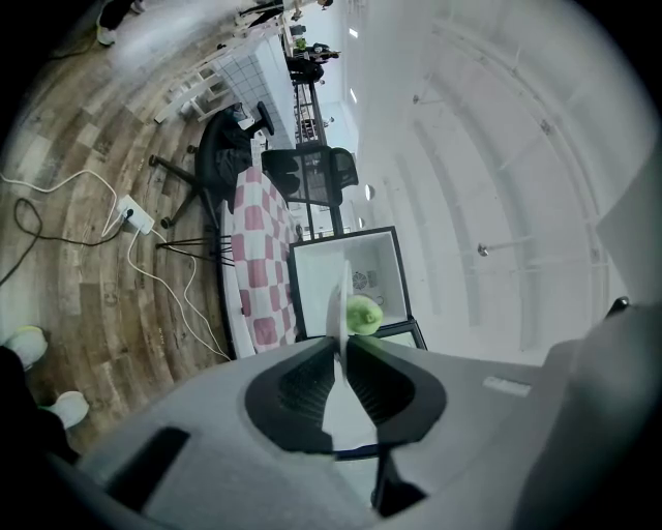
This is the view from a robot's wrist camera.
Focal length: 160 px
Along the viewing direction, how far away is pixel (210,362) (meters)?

0.802 m

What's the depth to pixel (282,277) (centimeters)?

59.9 cm

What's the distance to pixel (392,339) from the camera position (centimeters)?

51.6 cm

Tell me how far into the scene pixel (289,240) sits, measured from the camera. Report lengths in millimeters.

744 mm

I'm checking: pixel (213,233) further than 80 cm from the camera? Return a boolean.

true

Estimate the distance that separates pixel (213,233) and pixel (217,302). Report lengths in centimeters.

56.0 cm

